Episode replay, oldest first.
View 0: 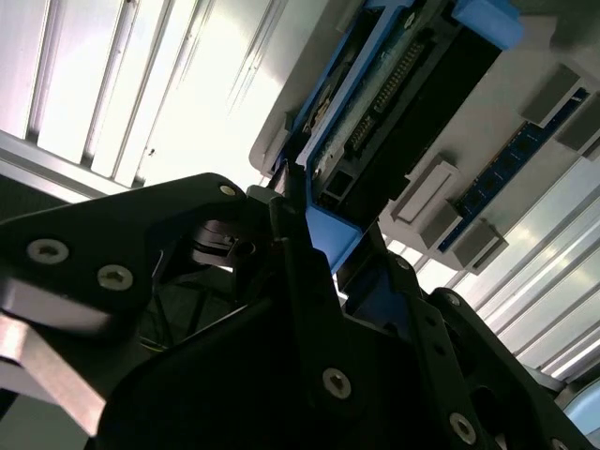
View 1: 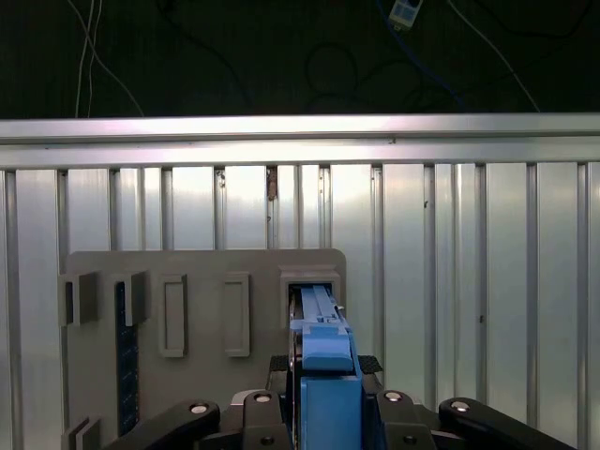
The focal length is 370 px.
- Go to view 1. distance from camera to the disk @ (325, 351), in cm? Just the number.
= 12.4
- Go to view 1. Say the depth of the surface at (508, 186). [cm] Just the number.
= 28.4
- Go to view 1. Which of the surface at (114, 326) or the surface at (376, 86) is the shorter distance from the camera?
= surface at (114, 326)
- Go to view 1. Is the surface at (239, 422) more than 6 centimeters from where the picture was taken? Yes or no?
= yes
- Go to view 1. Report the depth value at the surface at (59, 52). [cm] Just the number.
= 109.0
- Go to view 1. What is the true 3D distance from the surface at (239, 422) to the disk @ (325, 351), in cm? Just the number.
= 3.5
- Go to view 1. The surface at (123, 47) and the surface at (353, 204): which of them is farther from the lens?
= surface at (123, 47)
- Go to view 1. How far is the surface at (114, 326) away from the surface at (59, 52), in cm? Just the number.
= 118.2
